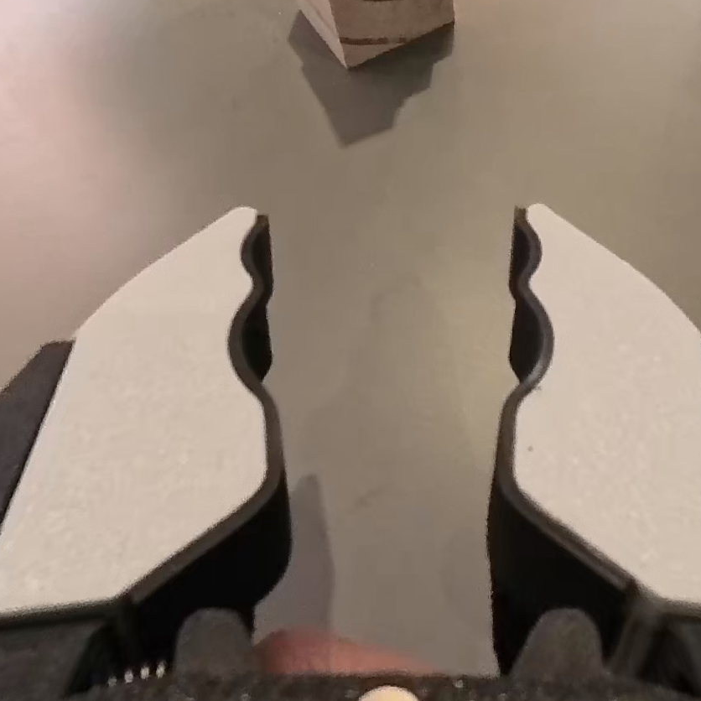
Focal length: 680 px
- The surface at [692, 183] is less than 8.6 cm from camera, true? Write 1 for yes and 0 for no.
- 0
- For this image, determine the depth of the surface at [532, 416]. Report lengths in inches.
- 3.2 in
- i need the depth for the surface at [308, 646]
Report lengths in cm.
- 16.9 cm
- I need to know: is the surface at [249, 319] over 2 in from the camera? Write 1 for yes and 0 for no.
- 1
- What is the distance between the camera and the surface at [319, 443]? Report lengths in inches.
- 7.6 in
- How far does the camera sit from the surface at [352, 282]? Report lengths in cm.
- 21.4 cm
